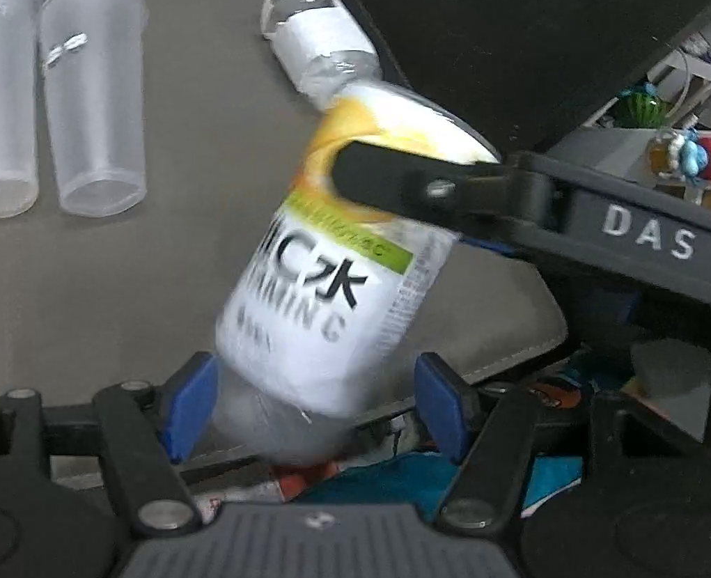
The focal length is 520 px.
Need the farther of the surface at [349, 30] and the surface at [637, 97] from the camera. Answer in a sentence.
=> Between the surface at [349, 30] and the surface at [637, 97], the greater distance from the camera belongs to the surface at [349, 30].
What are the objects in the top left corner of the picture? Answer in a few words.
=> Clear plastic cups or tubes
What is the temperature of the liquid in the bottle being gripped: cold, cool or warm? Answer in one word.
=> Unknown
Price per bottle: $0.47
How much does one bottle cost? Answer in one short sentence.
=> One bottle costs $0.47.
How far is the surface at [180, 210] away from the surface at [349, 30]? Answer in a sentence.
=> Going straight from the surface at [180, 210] to the surface at [349, 30] covers 18.4 centimetres.
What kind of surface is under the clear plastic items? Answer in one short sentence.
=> They are on a flat, grey-brown surface with a stitched edge.
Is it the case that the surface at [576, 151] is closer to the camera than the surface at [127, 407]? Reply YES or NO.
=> NO
